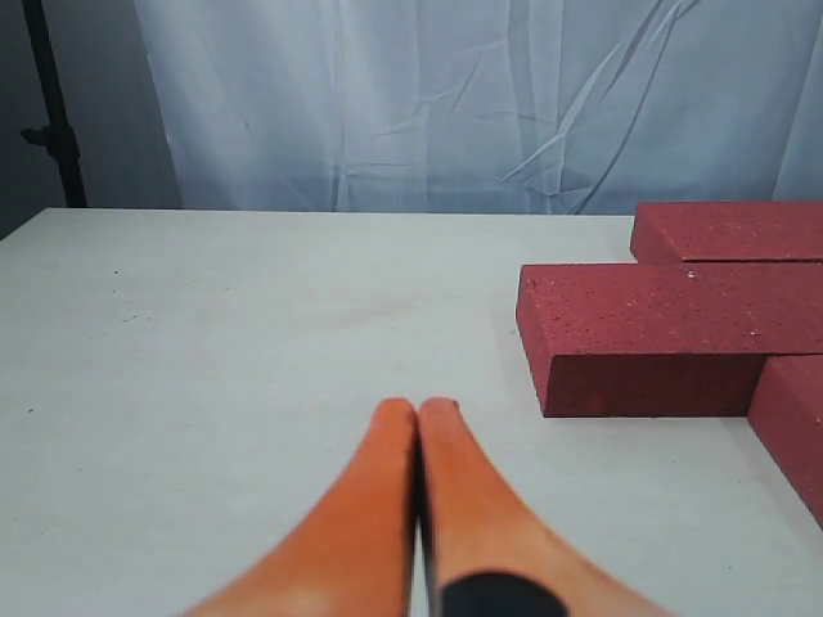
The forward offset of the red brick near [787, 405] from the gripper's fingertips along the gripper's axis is 21 centimetres.
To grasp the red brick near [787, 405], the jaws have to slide right.
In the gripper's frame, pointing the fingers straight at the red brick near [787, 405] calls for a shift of 21 centimetres right and 12 centimetres down.
